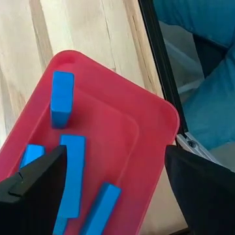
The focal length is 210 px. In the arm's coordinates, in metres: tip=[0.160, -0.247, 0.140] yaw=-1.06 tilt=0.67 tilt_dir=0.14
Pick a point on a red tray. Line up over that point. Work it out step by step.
Red tray: at (146, 117)
Going straight down, the gripper lands at: (79, 165)
Offset right in the image ≈ 0.072 m
Offset up in the image ≈ 0.051 m
Image right, in the arm's axes = (cos(yaw), sin(yaw)) = (cos(-1.06), sin(-1.06)) = (0.489, -0.872)
Image up, in the arm's axes = (-sin(yaw), cos(yaw)) = (0.872, 0.489)
Move = offset right × image right + offset up × image up = 0.072 × (0.489, -0.872) + 0.051 × (0.872, 0.489) = (0.080, -0.038) m
New position = tip + move = (0.160, -0.247) + (0.080, -0.038) = (0.240, -0.285) m
Distance to move = √(0.080² + (-0.038)²) = 0.089 m
Already lined up (within 0.02 m)? 0.089 ≥ 0.02, so no
